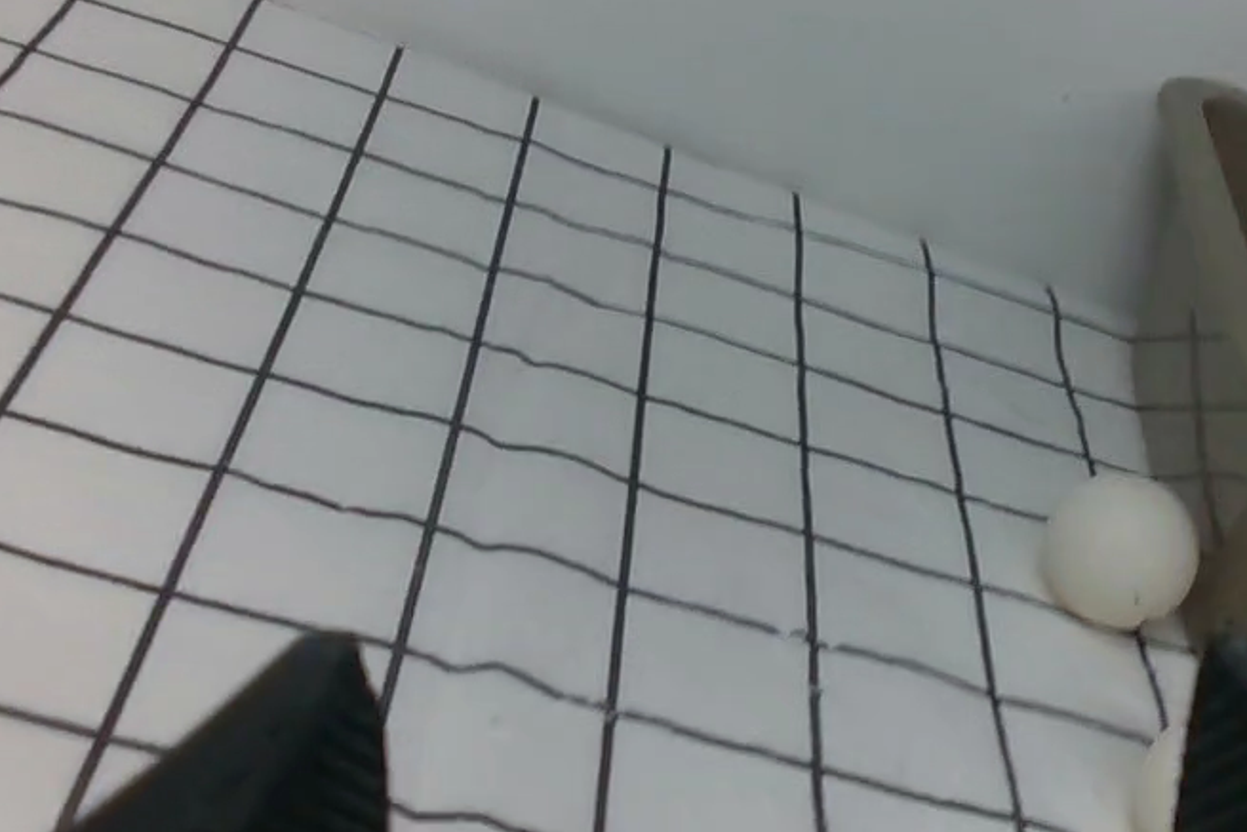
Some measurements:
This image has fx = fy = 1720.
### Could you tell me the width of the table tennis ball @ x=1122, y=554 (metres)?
0.039

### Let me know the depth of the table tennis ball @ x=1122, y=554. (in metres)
0.446

